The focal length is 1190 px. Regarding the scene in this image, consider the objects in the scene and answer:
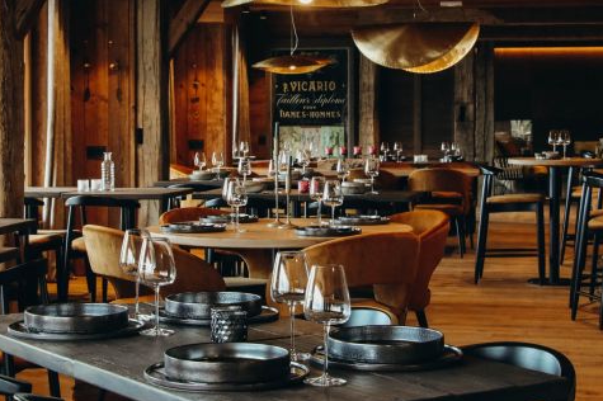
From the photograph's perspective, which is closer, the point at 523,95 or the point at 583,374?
the point at 583,374

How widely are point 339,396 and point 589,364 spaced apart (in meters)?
4.24

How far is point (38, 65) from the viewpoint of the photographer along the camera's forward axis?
10283mm

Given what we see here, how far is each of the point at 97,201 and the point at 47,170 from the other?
344 centimetres

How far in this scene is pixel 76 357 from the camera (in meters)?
2.67

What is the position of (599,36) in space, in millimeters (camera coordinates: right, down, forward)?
(4395, -2421, 17415)

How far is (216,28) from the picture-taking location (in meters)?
15.1

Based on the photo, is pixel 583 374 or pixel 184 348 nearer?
pixel 184 348

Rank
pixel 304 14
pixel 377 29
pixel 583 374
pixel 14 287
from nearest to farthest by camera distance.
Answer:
pixel 583 374 → pixel 14 287 → pixel 377 29 → pixel 304 14

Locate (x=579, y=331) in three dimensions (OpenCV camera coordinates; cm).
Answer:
(167, 79, 719)

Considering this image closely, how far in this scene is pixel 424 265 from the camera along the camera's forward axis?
5.54m

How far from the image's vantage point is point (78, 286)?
9.63 meters

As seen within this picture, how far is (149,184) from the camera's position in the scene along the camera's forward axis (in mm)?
11333

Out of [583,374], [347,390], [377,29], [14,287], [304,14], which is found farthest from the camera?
[304,14]

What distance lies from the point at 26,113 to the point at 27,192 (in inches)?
58.2

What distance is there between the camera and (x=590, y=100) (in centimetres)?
1904

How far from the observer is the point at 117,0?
1111cm

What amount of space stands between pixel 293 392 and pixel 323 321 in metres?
0.20

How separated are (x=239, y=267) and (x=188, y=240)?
3.39 m

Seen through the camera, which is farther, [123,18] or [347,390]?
[123,18]

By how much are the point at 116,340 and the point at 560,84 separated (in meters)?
16.9

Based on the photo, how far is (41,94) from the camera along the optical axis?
10320mm

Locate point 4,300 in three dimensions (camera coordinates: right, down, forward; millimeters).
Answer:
(-1080, 361, 4330)
